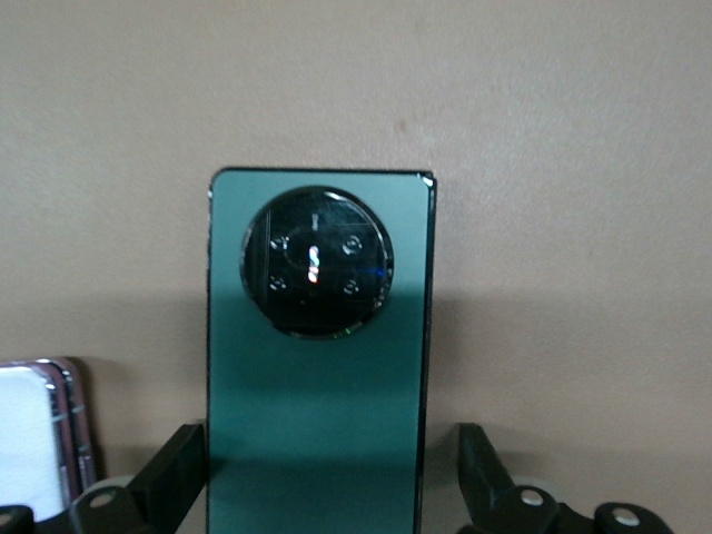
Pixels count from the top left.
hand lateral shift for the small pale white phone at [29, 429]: 9.6 centimeters to the left
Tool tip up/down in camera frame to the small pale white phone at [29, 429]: up
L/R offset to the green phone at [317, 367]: 0.3 centimeters to the left
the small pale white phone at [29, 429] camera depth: 13.7 centimeters
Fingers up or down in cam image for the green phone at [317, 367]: up
